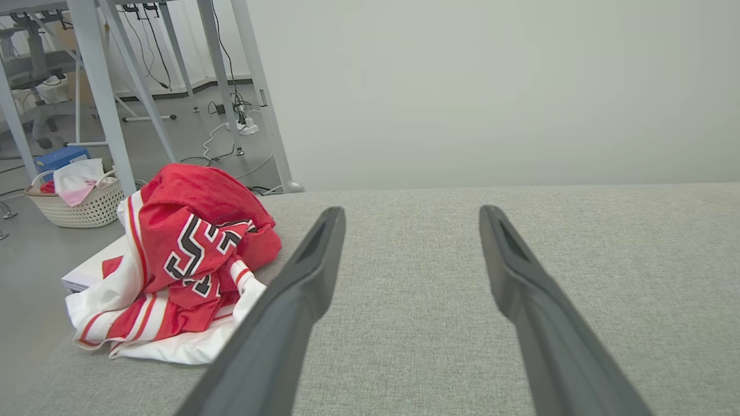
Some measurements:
**Question:** Less than 20 inches from the camera: is that where the basket located at x=90, y=215 is? (yes/no)
**Answer:** no

**Question:** distance camera pixel x=46, y=32
Measure in inches.
**Answer:** 73.9 inches

**Question:** Along the viewing direction, how far away is the garment located at x=176, y=260? Measure in inches.
**Answer:** 10.4 inches

**Question:** How much distance lies between pixel x=374, y=382 and the garment located at x=176, y=260, point to point? Measure in inches.
**Answer:** 6.8 inches

**Question:** ok so pixel x=374, y=382 and pixel x=365, y=271, which one is further away from the camera in this shot
**Answer:** pixel x=365, y=271

**Question:** Guess how far pixel x=177, y=144 is from the lens. Measure in inches.
**Answer:** 74.8 inches

